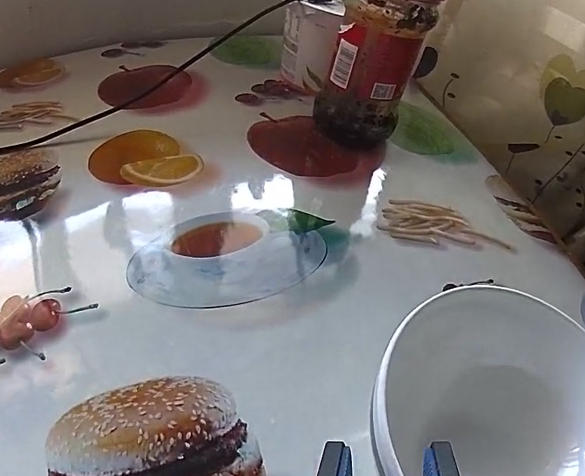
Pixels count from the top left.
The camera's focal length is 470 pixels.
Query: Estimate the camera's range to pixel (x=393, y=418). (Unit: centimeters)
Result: Somewhere near 12.6 centimeters.
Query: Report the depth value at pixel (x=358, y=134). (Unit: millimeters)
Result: 342 millimeters or so.
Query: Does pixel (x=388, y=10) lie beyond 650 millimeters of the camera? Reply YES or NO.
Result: NO.
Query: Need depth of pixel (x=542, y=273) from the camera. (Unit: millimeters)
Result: It's about 282 millimeters away.
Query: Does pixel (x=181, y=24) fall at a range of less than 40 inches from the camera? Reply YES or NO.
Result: YES.
